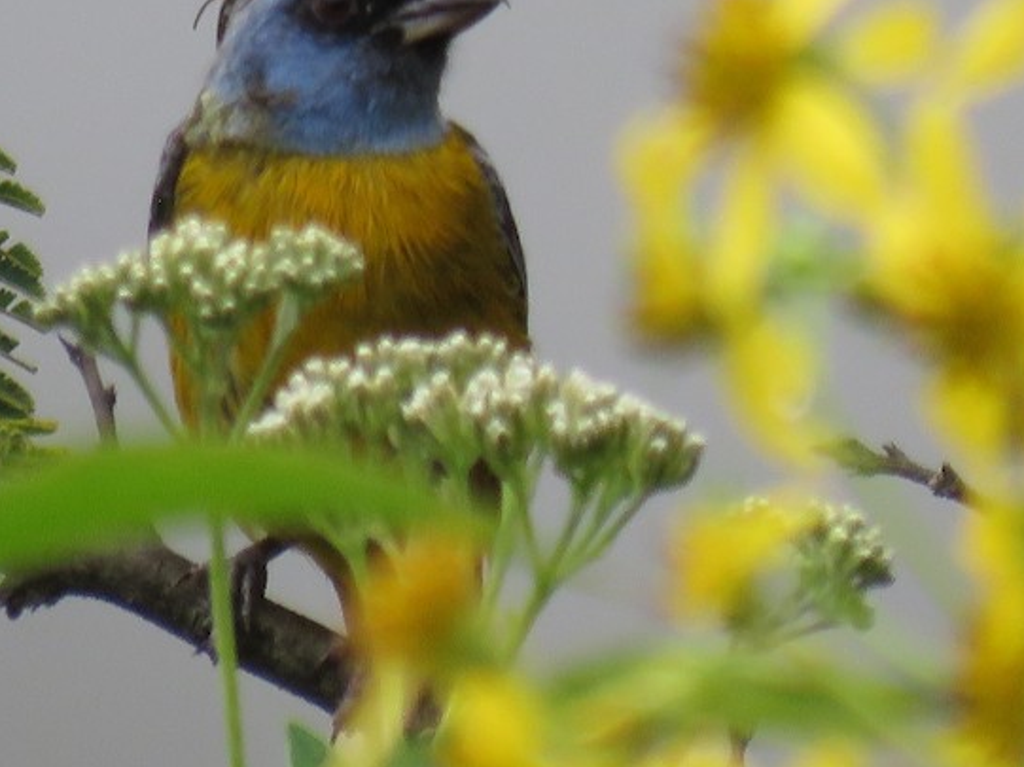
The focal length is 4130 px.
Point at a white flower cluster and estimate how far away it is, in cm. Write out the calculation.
Location: (477, 415)
Edge pixels: (282, 389), (697, 447)
Size in pixels = sqrt((697 - 282)**2 + (447 - 389)**2) = 419 px
Physical size ~ 6.4 cm
Depth = focal length * physical size / size in pixels = 4130 * 6.4 / 419 = 63.1 cm
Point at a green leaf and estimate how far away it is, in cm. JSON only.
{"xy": [144, 506], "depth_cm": 46.2}
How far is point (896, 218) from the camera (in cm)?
47.2
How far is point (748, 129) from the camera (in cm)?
49.1
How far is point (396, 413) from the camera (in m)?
0.629
